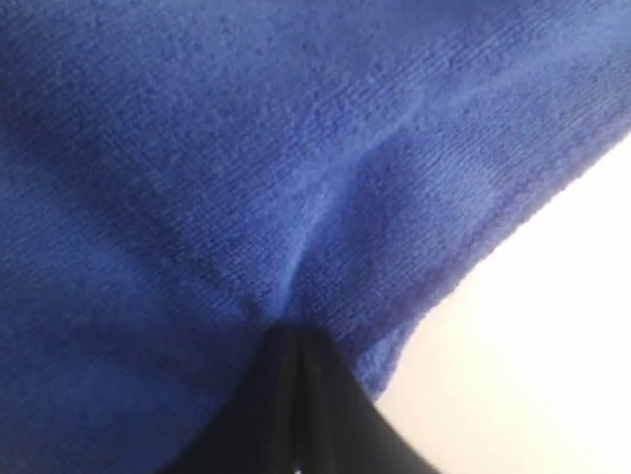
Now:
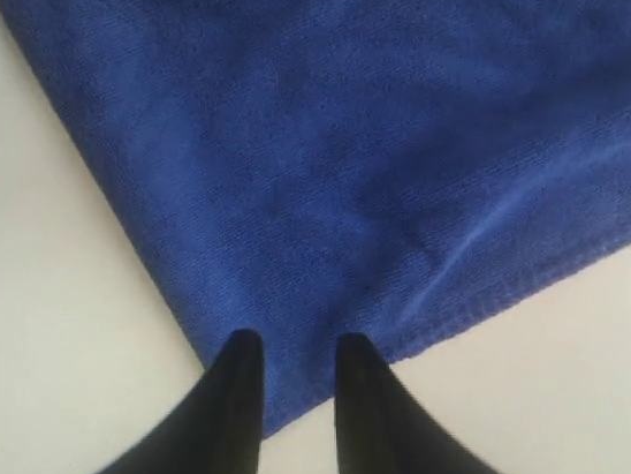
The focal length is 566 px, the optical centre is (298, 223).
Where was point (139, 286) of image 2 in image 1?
out of view
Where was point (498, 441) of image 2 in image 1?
out of view
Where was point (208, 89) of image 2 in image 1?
out of view
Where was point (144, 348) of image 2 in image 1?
out of view
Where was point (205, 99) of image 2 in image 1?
out of view
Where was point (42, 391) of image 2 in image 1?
out of view
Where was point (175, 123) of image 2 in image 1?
out of view
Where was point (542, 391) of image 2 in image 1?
out of view
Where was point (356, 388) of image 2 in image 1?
on the gripper
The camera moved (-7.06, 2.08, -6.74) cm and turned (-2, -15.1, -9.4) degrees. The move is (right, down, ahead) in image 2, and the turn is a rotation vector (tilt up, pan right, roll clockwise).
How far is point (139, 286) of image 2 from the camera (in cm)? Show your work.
In image 1: out of view, so can't triangulate
Estimated depth ≈ 19.8 cm
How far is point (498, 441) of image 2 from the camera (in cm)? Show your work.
In image 1: out of view, so can't triangulate
Estimated depth ≈ 19.9 cm
